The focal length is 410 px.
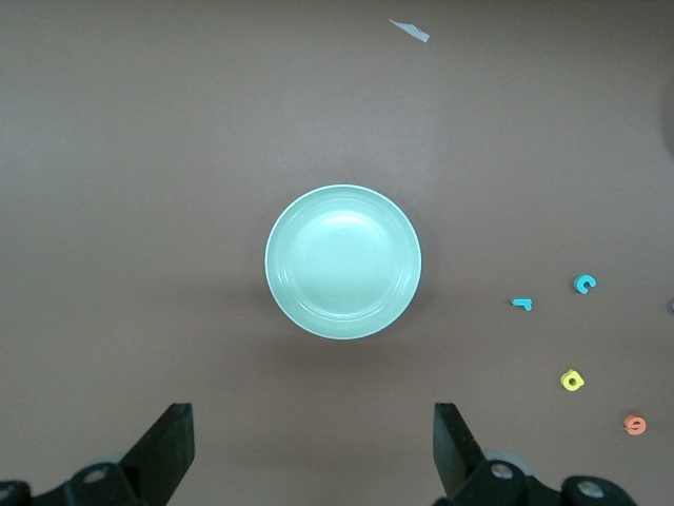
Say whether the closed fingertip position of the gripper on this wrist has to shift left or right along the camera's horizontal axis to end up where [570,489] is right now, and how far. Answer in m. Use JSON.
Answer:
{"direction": "right", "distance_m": 0.065}

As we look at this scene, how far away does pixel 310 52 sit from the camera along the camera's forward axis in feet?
1.682

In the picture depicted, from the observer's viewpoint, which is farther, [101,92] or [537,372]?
[537,372]

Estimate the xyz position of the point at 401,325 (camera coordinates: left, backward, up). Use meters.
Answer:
(-0.083, -0.552, -0.091)

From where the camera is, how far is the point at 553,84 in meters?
0.515

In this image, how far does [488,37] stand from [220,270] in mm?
455

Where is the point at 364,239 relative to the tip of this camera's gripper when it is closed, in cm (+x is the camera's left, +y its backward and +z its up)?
(-4.2, -37.0, 8.5)

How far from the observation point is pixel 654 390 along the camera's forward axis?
1.839 ft

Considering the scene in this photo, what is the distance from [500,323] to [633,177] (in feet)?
0.837

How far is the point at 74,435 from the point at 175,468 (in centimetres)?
57.6

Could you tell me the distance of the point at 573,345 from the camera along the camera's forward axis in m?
0.554

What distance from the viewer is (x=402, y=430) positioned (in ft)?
1.868

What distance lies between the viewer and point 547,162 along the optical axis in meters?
0.527

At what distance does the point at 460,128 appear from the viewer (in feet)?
1.714

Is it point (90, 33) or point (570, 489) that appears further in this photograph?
point (90, 33)

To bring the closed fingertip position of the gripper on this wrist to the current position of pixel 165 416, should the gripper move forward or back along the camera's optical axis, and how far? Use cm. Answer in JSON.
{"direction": "back", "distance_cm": 2.7}

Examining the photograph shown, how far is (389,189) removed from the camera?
0.532m

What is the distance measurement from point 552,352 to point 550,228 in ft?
0.559

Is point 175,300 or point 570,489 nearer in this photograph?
point 570,489

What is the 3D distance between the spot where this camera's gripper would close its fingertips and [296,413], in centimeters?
43.5

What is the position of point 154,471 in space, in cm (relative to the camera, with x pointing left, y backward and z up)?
(5.5, -11.9, -6.3)

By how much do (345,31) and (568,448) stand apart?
2.099 feet

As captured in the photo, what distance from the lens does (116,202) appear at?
1.761ft

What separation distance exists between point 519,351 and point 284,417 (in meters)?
0.337

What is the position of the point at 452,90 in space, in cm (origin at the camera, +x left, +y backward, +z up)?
(-14.2, -51.7, 21.3)
